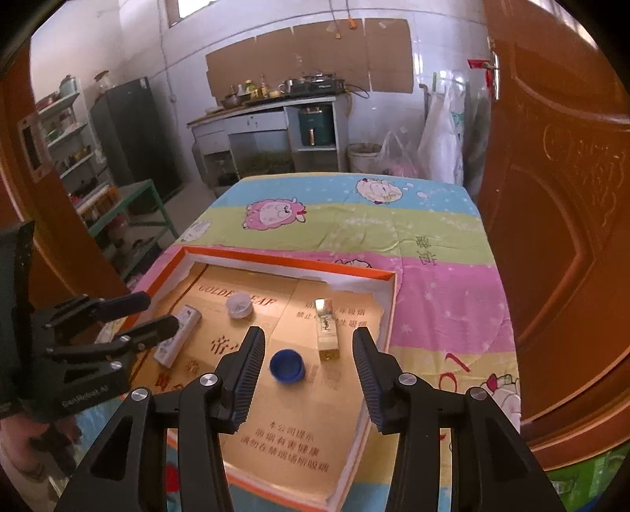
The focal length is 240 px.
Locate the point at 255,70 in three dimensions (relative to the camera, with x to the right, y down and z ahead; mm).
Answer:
(-472, -1710, 1528)

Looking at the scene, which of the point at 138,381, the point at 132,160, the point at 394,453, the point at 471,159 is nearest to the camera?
the point at 394,453

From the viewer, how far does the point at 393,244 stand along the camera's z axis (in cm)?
31.9

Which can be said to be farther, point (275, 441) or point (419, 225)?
point (419, 225)

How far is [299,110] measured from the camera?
140.9 cm

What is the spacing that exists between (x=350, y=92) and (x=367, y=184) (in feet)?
5.122

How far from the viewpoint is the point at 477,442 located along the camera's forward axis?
43 mm

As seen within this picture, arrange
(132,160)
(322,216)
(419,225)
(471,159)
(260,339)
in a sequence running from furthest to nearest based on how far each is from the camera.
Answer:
1. (132,160)
2. (471,159)
3. (322,216)
4. (419,225)
5. (260,339)

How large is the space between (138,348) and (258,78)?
2261 millimetres

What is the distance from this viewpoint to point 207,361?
0.223 meters

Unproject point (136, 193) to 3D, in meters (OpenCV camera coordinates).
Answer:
(-1.071, -0.467, 1.164)

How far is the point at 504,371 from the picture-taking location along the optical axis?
167mm

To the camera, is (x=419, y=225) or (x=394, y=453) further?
(x=419, y=225)

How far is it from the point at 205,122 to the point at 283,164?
2.374 feet

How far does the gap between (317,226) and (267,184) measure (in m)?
0.224

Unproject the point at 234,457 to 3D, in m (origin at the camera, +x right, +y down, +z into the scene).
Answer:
(-0.065, 0.160, 0.155)

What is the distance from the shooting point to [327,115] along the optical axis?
1.383m

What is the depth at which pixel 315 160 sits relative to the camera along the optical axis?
5.374ft

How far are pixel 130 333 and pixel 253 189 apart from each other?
449mm

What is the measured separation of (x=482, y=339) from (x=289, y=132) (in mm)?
1625

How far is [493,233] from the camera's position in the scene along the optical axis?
2.190ft

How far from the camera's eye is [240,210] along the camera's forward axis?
1.480 ft
